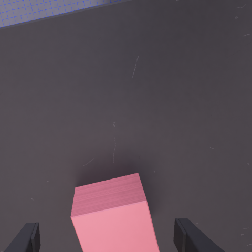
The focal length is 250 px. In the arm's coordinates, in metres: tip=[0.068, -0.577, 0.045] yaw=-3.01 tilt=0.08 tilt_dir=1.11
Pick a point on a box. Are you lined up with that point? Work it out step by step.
Box: pixel (113, 216)
Spot straight below the gripper: (103, 157)
Offset right in the picture ~ 0.008 m
Offset up in the picture ~ -0.033 m
Picture right, in the arm's axes = (cos(yaw), sin(yaw)) = (cos(-3.01), sin(-3.01)) = (-0.991, -0.131)
Picture up, in the arm's axes = (-sin(yaw), cos(yaw)) = (0.131, -0.991)
Move = offset right * picture right + offset up * picture up = 0.008 * (-0.991, -0.131) + (-0.033) * (0.131, -0.991) = (-0.012, 0.032) m
Goal = tip + move = (0.068, -0.577) + (-0.012, 0.032) = (0.056, -0.545) m
Length of the move = sqrt((-0.012)**2 + 0.032**2) = 0.034 m
Lined up (within 0.02 m)? 0.034 >= 0.02, so no
